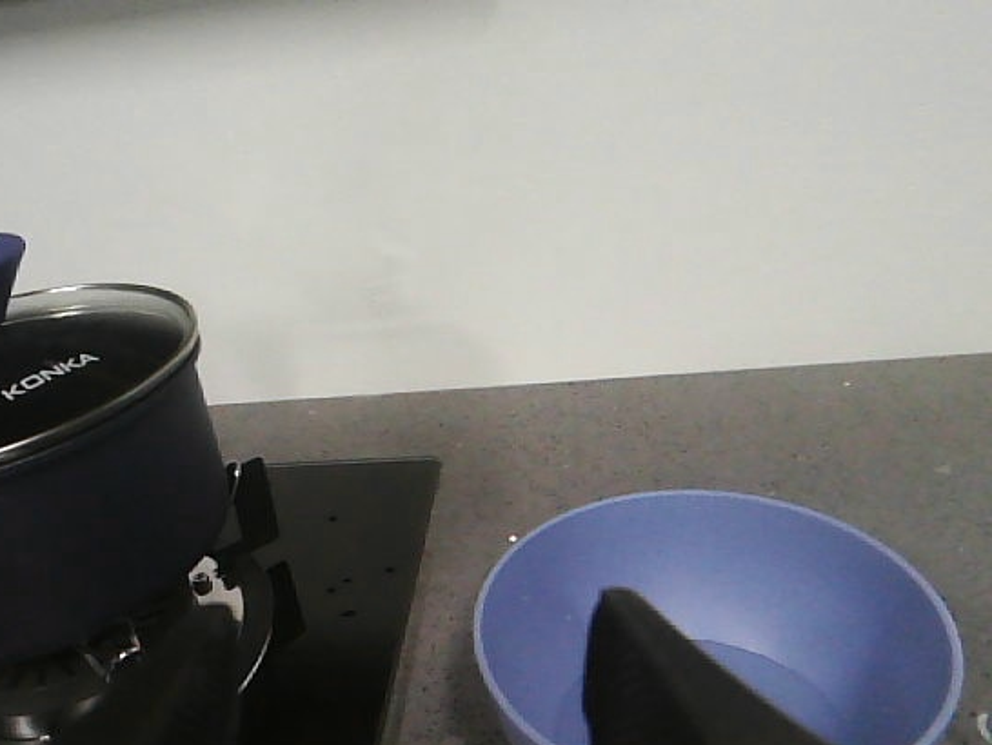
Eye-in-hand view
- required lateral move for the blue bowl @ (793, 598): Right
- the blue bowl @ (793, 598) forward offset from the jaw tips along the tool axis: 19.5 centimetres
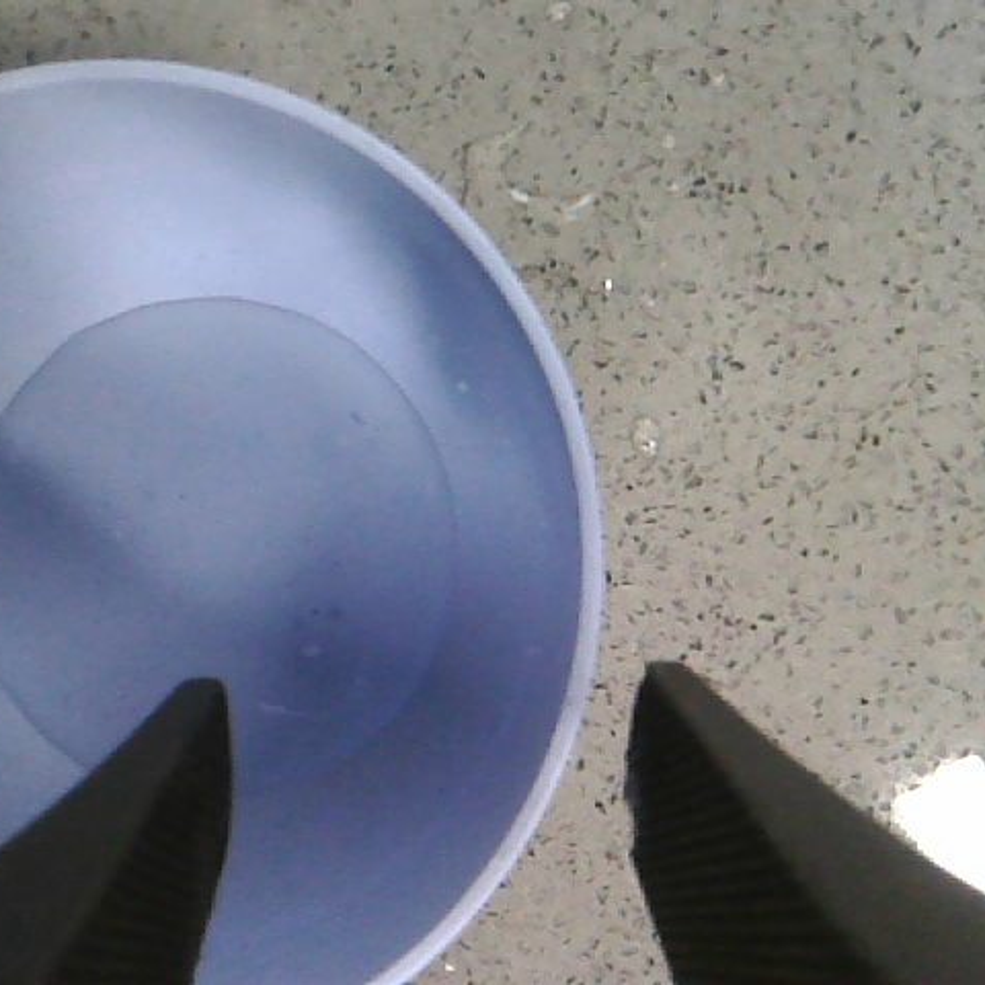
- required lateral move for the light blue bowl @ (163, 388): Left
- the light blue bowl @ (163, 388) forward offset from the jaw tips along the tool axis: 10.5 centimetres
